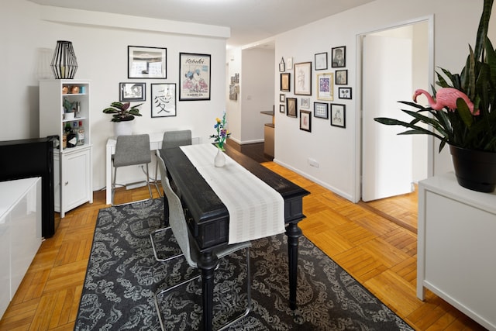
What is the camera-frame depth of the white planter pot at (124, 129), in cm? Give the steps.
Edges: (113, 128), (133, 128)
True span across the line of sight ≈ 28.5 cm
Span in pixels = 133 − 113 = 20 px
Focal length ≈ 270 px
Depth = focal length × true span / span in pixels = 270 × 28.5 / 20 = 384.8 cm
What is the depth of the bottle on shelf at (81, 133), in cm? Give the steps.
Edges: (81, 120), (80, 145)
True span across the line of sight ≈ 31.5 cm
Span in pixels = √((81 − 80)² + (145 − 120)²) = 25 px
Depth = focal length × true span / span in pixels = 270 × 31.5 / 25 = 340.2 cm
